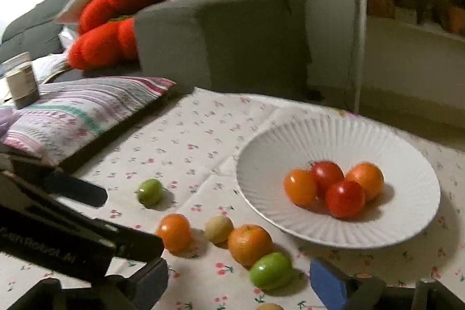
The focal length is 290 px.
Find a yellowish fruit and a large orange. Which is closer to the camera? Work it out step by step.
Yellowish fruit: pixel (218, 228), depth ≈ 26.5 cm
Large orange: pixel (248, 242), depth ≈ 23.6 cm
Depths: 23.6 < 26.5
Closer: large orange
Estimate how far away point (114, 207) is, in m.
0.326
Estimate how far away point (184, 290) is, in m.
0.235
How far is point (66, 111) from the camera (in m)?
0.419
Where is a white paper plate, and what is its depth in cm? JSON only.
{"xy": [409, 202], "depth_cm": 24.9}
